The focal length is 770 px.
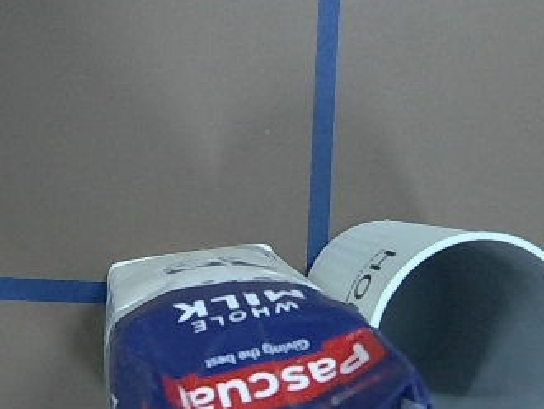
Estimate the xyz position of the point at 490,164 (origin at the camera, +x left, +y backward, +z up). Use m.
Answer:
(-0.104, -0.374, 0.019)

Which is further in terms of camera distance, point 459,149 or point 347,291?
point 459,149

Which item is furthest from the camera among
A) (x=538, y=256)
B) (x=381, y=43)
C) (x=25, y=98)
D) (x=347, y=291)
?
(x=381, y=43)

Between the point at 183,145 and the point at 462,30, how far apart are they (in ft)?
0.470

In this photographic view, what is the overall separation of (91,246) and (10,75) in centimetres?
8.2

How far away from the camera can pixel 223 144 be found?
344 millimetres

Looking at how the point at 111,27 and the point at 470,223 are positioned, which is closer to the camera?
the point at 111,27

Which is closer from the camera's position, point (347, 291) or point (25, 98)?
point (347, 291)

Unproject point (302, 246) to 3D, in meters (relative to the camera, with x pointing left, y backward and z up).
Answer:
(-0.014, -0.356, -0.019)

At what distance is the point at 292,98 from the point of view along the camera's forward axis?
35.0cm

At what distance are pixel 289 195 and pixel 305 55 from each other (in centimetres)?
6.4

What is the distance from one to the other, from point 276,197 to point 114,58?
9.5 cm

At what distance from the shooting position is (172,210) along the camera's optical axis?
13.42 inches

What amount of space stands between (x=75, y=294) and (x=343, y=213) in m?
0.128

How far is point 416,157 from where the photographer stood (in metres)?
0.366

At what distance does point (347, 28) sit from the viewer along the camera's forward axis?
354 mm

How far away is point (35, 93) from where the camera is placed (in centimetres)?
32.5

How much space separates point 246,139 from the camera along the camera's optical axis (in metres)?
0.347

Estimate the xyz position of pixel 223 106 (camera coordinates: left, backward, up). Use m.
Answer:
(0.022, -0.344, 0.044)

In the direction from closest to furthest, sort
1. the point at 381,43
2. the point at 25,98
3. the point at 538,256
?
the point at 538,256
the point at 25,98
the point at 381,43

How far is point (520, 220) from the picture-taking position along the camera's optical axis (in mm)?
379

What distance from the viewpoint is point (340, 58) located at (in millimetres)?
355

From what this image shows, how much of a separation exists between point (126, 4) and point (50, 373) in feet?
0.543
